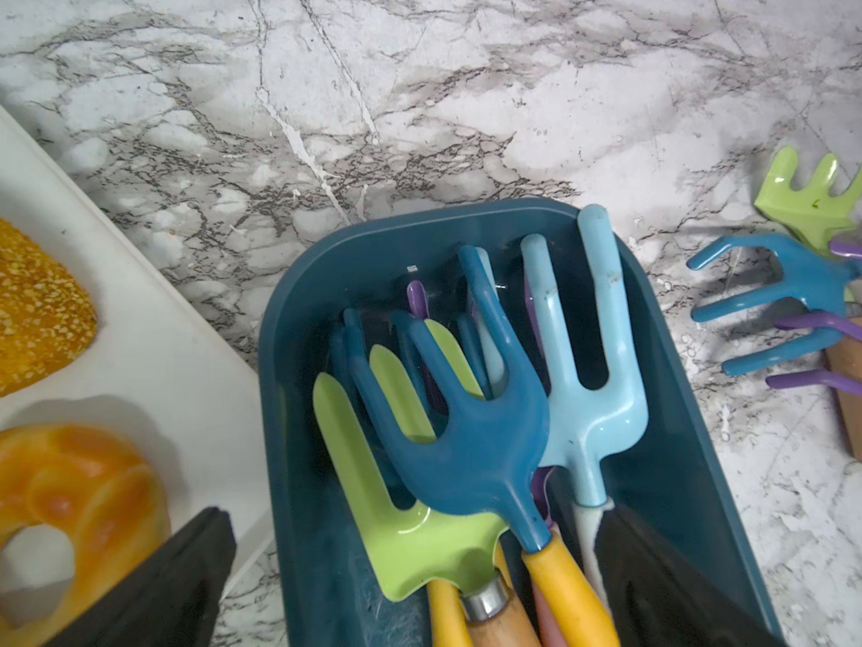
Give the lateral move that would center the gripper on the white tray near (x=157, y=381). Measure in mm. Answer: left: 121mm
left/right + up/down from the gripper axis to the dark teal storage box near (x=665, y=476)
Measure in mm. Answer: right: 107mm and down: 45mm
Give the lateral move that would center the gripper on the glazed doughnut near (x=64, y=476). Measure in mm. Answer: left: 135mm
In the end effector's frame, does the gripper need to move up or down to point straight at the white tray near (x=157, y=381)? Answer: down
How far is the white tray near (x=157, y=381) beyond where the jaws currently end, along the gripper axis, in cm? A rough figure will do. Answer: 9cm
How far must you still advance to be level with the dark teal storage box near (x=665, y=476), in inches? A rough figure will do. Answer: 2in
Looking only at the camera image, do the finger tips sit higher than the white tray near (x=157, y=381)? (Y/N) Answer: N
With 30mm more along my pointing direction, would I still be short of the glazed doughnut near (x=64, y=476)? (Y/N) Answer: Y
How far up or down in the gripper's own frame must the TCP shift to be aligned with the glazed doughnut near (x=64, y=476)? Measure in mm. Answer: down: 37mm
